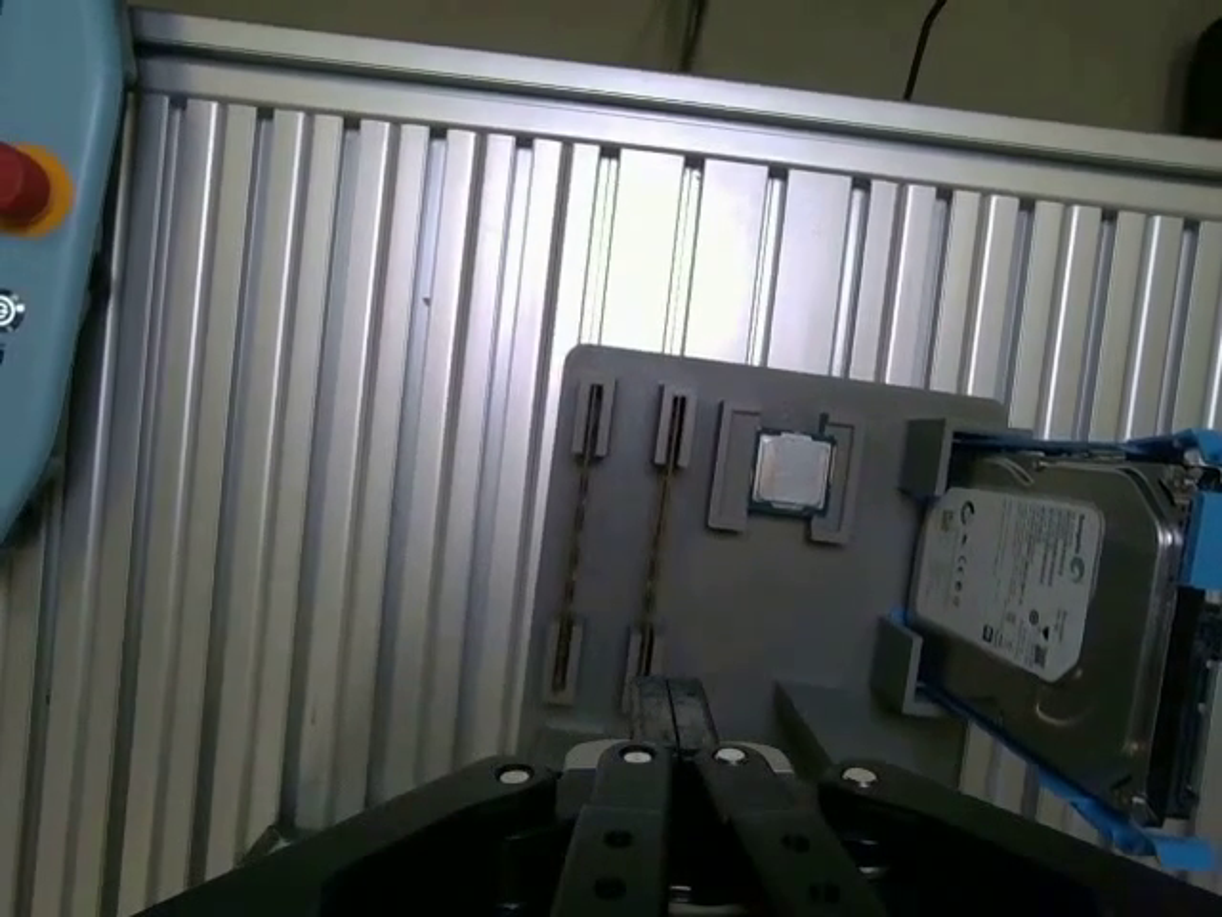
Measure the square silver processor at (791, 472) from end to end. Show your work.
Real size ≈ 3.3 cm
Edge pixels: (788, 508), (796, 434)
Size in the image = √((796 - 788)² + (508 - 434)²) = 74 px
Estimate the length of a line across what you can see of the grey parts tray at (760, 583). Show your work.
Real size ≈ 17.0 cm
Edge pixels: (542, 547), (906, 594)
Size in the image = √((906 - 542)² + (594 - 547)²) = 367 px
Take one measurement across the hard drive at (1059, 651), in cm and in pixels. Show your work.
Real size ≈ 10.3 cm
Edge pixels: (1042, 764), (1090, 448)
Size in the image = √((1090 - 1042)² + (764 - 448)²) = 320 px
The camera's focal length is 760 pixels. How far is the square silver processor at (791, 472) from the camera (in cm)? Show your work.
Depth = focal length × real size / size in the image = 760 × 3.3 / 74 = 33.9 cm
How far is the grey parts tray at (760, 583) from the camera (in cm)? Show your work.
Depth = focal length × real size / size in the image = 760 × 17.0 / 367 = 35.2 cm
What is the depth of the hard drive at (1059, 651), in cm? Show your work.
Depth = focal length × real size / size in the image = 760 × 10.3 / 320 = 24.5 cm
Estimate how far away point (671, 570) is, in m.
0.347
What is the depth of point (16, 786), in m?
0.353
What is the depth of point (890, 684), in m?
0.331
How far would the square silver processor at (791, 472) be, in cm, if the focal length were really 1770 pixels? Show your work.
Depth = focal length × real size / size in the image = 1770 × 3.3 / 74 = 78.9 cm
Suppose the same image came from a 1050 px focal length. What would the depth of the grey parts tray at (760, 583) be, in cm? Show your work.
Depth = focal length × real size / size in the image = 1050 × 17.0 / 367 = 48.6 cm
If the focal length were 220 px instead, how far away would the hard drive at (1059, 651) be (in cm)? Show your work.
Depth = focal length × real size / size in the image = 220 × 10.3 / 320 = 7.1 cm
